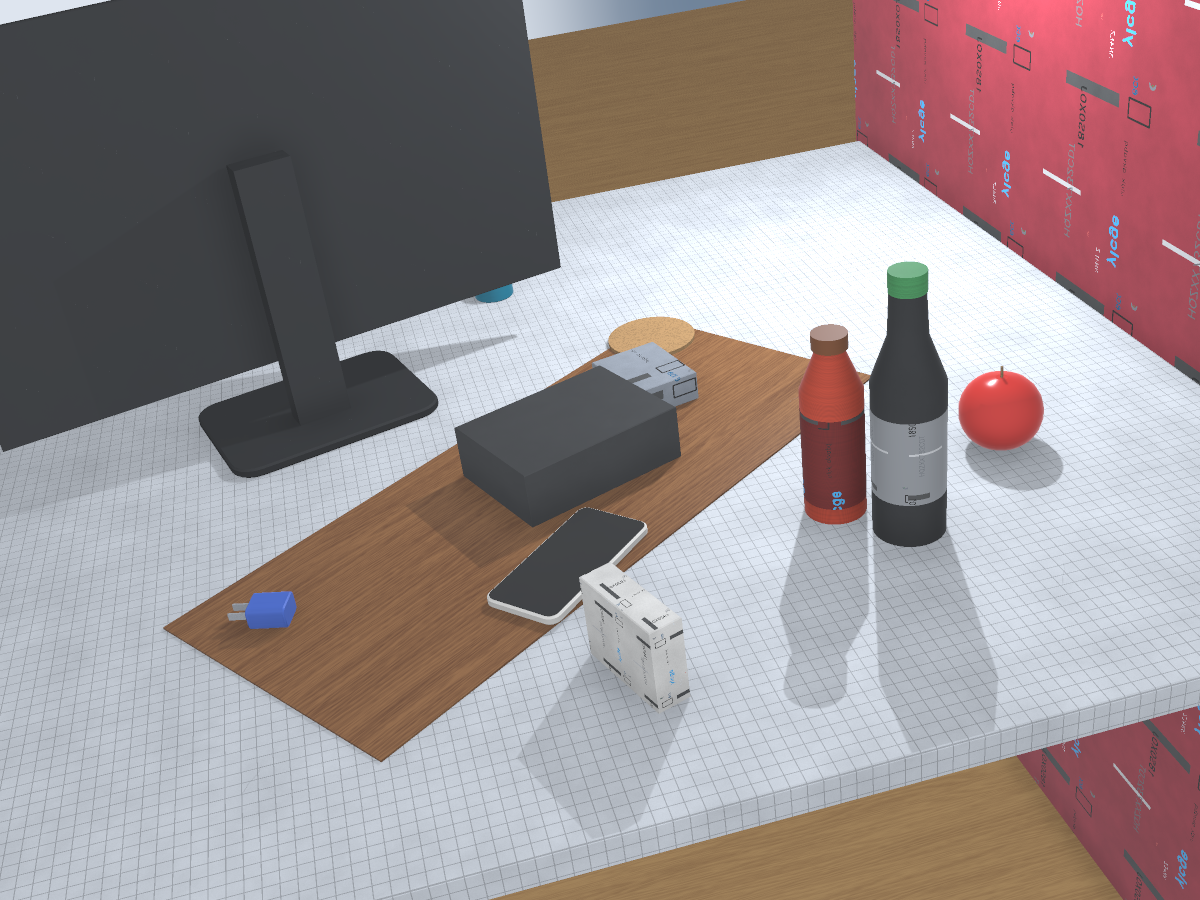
Can you see whether the bottle located at (832,430) or the monitor located at (255,207) is farther from the camera? -> monitor
Looking at this photo, is the spot at (1074,288) farther from the camera than the spot at (537,73)? -> no
Looking at this photo, what's the depth of the spot at (368,239) (m)? -> 1.39
the camera and the spot at (321,573) less than 2.4 meters apart? -> yes
